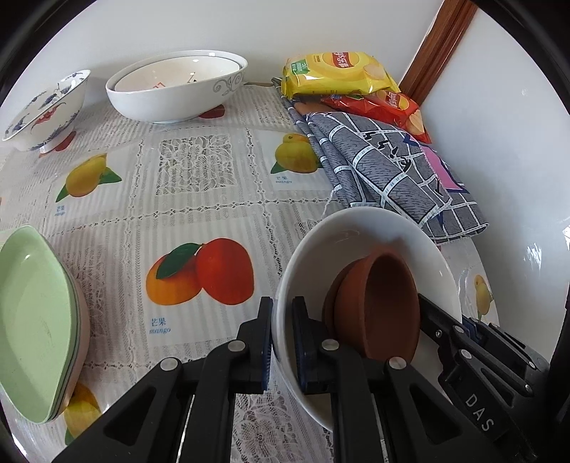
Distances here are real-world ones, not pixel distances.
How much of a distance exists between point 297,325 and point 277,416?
94 millimetres

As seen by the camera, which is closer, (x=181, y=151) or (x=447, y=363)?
(x=447, y=363)

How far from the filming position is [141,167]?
182 millimetres

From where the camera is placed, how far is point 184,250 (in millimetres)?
159

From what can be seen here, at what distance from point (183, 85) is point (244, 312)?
22.0 cm

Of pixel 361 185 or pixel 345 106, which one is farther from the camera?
pixel 345 106

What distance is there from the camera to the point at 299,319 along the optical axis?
88 mm

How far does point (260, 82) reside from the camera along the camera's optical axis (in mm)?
332

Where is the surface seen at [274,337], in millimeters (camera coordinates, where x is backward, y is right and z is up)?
(-83, -3, -36)

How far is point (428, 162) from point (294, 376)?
1.074ft

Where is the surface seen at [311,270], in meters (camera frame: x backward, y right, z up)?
(-0.115, 0.016, -0.012)

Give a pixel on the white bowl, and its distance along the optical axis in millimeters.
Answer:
(360, 232), 120 millimeters

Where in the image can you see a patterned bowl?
(46, 110)

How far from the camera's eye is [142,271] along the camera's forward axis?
0.143 m

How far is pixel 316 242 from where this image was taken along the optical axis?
4.07 inches

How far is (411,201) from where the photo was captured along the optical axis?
15.7 centimetres

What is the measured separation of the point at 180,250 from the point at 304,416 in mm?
157

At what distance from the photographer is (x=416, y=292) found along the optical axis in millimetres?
119

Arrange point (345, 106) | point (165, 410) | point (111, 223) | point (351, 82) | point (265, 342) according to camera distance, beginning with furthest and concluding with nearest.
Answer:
point (345, 106) > point (351, 82) > point (111, 223) > point (265, 342) > point (165, 410)
